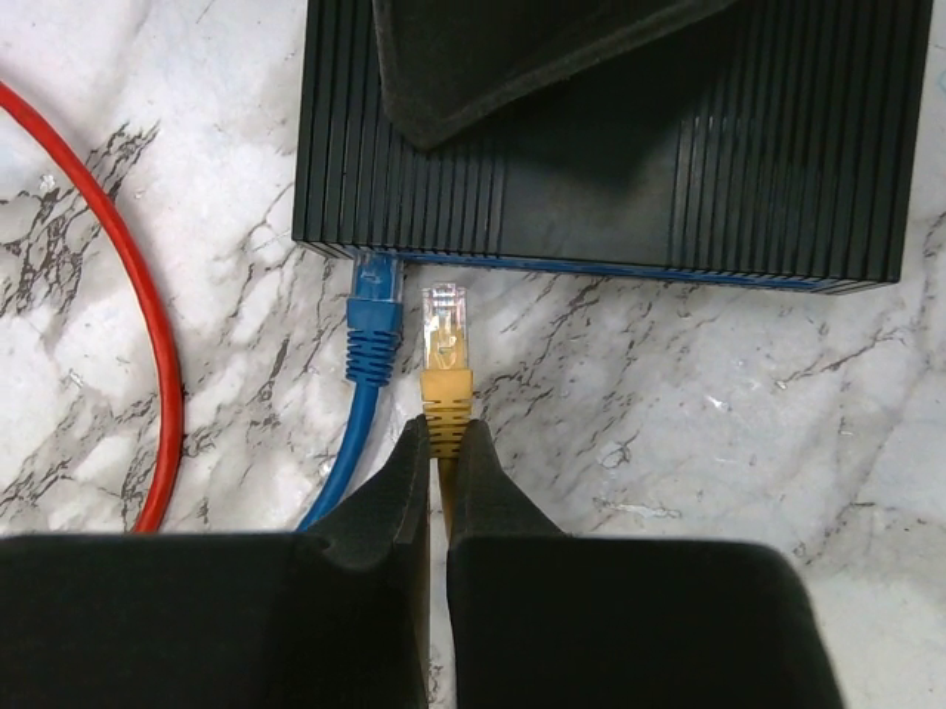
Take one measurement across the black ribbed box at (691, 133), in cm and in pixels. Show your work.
True span ≈ 13.9 cm
Edge pixels: (301, 107), (913, 148)
Span in the image = √((913 − 301)² + (148 − 107)²) = 613 px
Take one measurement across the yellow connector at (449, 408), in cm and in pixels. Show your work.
True span ≈ 1.1 cm
Edge pixels: (424, 408), (470, 408)
Span in the image = 470 − 424 = 46 px
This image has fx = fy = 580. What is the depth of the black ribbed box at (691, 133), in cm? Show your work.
Distance from the camera = focal length × true span ÷ span in the image = 580 × 13.9 ÷ 613 = 13.2 cm
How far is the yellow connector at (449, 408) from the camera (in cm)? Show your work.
Distance from the camera = focal length × true span ÷ span in the image = 580 × 1.1 ÷ 46 = 13.9 cm
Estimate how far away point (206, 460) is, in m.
0.17
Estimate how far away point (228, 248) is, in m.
0.17
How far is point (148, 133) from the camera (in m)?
0.17
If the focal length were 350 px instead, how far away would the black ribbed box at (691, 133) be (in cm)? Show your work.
Distance from the camera = focal length × true span ÷ span in the image = 350 × 13.9 ÷ 613 = 7.9 cm
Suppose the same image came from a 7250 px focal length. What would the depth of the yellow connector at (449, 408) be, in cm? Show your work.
Distance from the camera = focal length × true span ÷ span in the image = 7250 × 1.1 ÷ 46 = 173.4 cm
